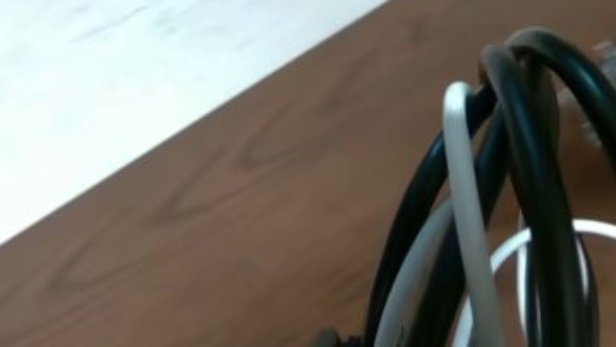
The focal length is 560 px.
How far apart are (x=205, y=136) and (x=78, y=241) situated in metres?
0.160

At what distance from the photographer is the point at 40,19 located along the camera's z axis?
51.0 cm

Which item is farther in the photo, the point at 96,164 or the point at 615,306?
the point at 96,164

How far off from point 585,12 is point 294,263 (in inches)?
16.02

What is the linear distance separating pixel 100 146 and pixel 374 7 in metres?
0.354

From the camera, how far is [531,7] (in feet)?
1.957

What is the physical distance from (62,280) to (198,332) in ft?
0.536

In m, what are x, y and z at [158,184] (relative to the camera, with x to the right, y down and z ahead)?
(-0.148, 0.011, 0.586)

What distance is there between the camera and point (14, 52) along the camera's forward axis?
1.688ft

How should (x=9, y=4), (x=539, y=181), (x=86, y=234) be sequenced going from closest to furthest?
1. (x=539, y=181)
2. (x=9, y=4)
3. (x=86, y=234)

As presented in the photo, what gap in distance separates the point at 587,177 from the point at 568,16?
23.0 cm

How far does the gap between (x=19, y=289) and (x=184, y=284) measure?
0.560ft

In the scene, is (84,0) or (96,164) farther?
(96,164)

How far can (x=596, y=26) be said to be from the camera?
0.546 meters

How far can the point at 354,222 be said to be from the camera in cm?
47.6

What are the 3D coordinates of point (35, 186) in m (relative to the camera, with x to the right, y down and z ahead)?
(-0.268, 0.012, 0.588)

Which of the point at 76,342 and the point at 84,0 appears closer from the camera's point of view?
the point at 76,342

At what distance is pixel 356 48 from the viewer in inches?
25.20

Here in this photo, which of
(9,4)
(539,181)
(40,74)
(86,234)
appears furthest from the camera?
(86,234)

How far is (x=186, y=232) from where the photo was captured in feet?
1.739

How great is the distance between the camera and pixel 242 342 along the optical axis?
1.428 feet

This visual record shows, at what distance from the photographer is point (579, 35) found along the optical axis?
1.789ft

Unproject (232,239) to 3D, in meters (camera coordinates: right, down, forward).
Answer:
(-0.065, 0.058, 0.508)
